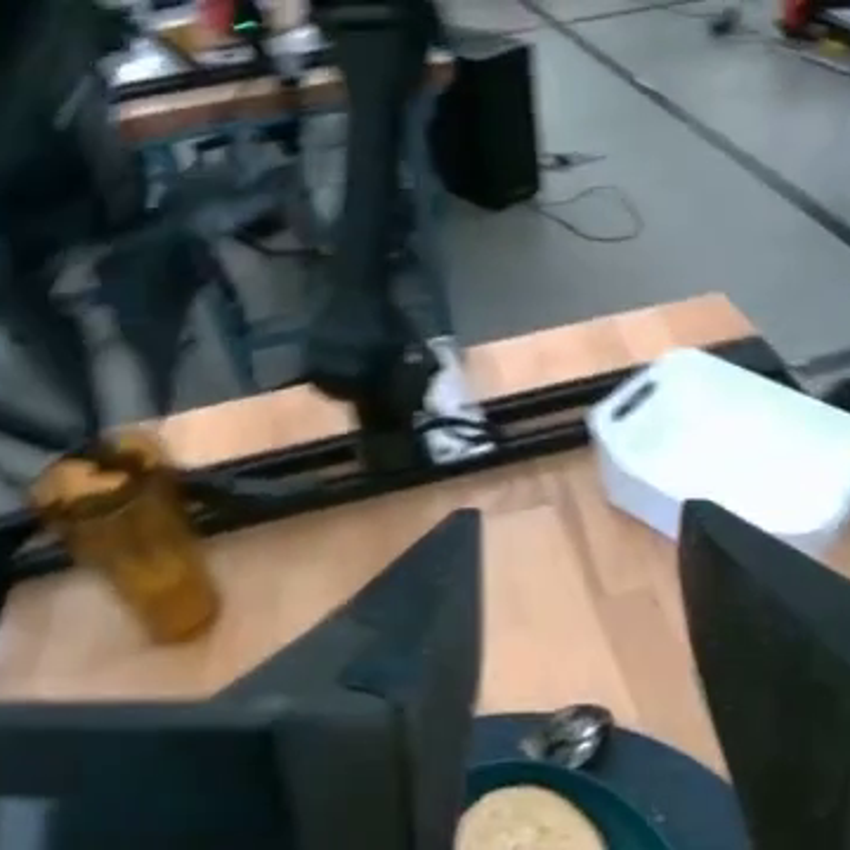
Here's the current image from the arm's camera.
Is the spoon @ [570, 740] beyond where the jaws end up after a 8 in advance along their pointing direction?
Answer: Yes
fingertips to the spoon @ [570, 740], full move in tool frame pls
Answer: 1.4 in to the right, 11.9 in down, 11.2 in forward
